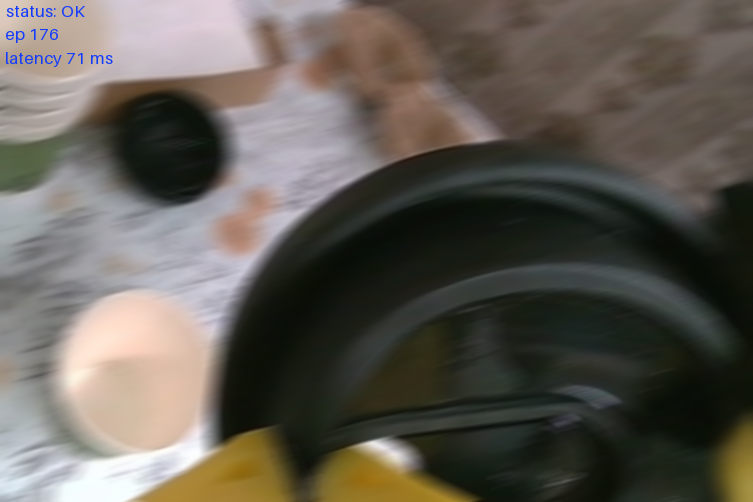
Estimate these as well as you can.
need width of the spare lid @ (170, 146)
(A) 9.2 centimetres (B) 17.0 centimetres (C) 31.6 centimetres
(A) 9.2 centimetres
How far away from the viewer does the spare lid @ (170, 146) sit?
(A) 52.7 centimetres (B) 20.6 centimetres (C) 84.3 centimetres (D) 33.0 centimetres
(A) 52.7 centimetres
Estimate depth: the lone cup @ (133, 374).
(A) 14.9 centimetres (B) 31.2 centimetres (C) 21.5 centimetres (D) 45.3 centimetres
(D) 45.3 centimetres
